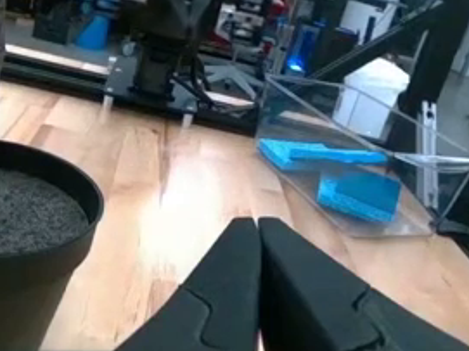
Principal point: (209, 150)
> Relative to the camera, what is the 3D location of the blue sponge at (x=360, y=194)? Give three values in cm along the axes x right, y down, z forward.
(16.4, 4.7, 60.4)
